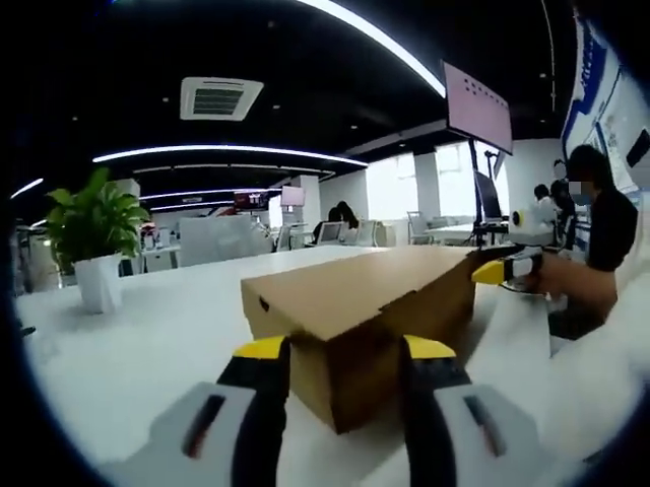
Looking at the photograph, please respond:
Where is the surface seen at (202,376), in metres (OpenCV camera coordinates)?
(-0.149, 0.140, 0.163)

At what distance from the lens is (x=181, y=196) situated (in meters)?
4.755

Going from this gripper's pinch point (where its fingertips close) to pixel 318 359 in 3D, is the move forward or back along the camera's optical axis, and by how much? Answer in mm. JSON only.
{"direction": "back", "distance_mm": 24}

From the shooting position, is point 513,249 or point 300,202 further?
point 300,202

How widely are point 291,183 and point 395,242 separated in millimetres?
3511

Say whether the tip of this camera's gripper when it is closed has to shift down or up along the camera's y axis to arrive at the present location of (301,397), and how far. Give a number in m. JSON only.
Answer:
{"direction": "down", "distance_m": 0.073}

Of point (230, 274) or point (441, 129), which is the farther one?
point (441, 129)

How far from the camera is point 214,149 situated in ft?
11.630

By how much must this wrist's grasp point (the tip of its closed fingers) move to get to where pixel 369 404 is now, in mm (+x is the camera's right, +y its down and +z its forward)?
(24, 68, 3)

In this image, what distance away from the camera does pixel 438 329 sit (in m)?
0.186

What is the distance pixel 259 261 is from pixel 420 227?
8.173 ft

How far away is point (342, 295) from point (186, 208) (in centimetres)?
666.2

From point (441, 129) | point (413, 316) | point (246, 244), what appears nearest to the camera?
point (413, 316)

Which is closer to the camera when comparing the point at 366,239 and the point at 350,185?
the point at 366,239

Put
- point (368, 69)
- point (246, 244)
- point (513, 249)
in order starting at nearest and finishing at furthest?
1. point (513, 249)
2. point (246, 244)
3. point (368, 69)

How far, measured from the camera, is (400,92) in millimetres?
2629

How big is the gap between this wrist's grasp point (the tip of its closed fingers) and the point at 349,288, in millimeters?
40

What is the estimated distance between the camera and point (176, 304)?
14.20 inches

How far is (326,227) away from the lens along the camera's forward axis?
3207mm

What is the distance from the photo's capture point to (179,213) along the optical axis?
4812 mm

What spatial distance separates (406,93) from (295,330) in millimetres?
3706

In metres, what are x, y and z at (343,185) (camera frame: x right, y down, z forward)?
(0.104, -1.865, 6.298)

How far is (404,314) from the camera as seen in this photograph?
0.135 m

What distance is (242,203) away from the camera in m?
3.275

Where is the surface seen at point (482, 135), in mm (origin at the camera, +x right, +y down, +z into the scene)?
(691, -540, 762)

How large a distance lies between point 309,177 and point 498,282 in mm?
6436

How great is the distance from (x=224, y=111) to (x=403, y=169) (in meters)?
4.645
